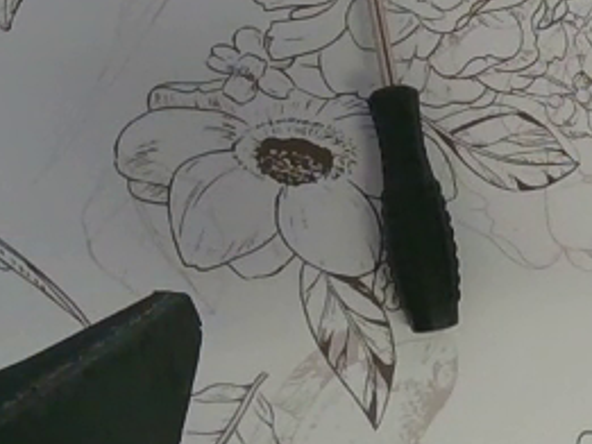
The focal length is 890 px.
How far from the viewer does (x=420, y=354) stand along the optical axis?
268mm

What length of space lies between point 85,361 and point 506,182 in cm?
19.0

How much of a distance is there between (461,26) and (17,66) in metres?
0.133

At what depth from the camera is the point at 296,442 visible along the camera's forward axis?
0.260m

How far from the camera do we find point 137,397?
0.130 meters

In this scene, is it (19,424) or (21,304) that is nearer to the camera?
(19,424)

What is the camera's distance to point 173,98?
270 mm

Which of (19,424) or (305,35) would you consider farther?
(305,35)

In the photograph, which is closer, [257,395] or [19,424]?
[19,424]

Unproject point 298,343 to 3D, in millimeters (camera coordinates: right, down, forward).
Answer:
(1, 35, 265)

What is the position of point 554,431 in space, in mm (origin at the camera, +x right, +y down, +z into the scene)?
(81, 66, 269)

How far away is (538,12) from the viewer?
28.9 cm

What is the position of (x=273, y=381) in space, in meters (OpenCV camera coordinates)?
(-0.006, 0.046, 0.262)

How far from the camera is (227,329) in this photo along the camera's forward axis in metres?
0.263

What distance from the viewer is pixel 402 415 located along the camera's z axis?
0.265 m

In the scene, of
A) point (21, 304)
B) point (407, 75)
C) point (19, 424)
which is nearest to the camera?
point (19, 424)

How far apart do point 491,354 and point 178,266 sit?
9.7 centimetres

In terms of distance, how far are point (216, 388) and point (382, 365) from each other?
4.8 cm

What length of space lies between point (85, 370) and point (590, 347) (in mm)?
201

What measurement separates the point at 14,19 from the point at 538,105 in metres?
0.160

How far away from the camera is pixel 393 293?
270 millimetres

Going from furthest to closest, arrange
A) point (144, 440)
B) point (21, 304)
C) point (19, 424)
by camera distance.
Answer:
1. point (21, 304)
2. point (144, 440)
3. point (19, 424)

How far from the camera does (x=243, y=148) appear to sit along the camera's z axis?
271 millimetres
